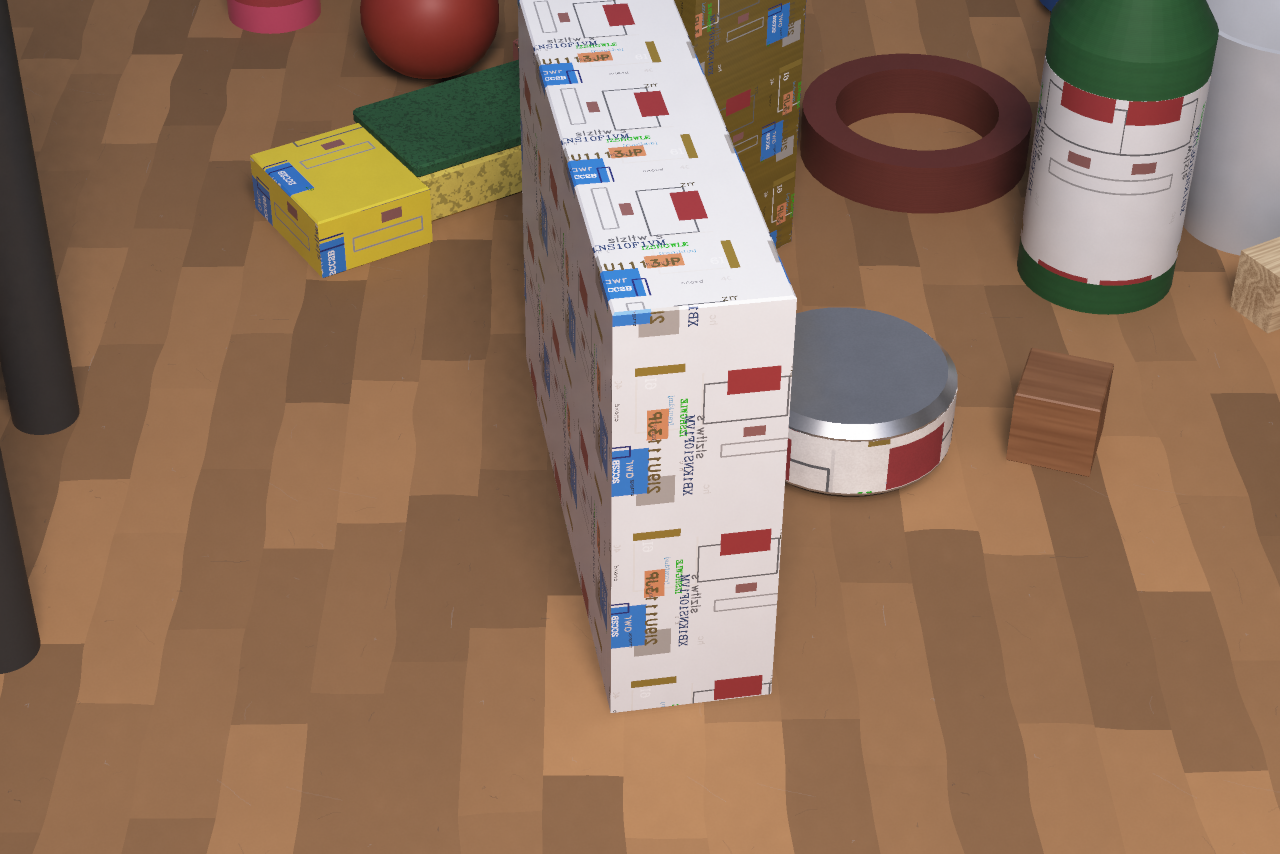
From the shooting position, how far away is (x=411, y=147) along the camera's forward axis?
39.52 inches

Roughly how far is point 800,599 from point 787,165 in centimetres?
23.6

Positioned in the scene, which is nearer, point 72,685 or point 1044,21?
point 72,685

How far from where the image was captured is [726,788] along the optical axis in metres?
0.743

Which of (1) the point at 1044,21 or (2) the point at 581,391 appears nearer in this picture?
(2) the point at 581,391

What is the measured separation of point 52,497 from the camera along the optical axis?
858mm

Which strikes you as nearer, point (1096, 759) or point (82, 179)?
point (1096, 759)

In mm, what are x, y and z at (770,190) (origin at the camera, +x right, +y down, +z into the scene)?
(56, -102, 975)

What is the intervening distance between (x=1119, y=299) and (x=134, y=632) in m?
0.433

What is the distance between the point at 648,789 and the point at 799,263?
12.62 inches

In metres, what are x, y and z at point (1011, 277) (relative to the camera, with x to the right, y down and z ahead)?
(0.162, -0.065, 0.984)

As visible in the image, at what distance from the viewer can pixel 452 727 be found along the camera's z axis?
0.764 m

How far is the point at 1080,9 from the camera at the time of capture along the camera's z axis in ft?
2.952

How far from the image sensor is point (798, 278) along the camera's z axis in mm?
981

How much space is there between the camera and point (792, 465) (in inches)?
33.73

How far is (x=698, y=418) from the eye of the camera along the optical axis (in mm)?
697

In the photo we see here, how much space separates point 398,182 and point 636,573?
12.38 inches
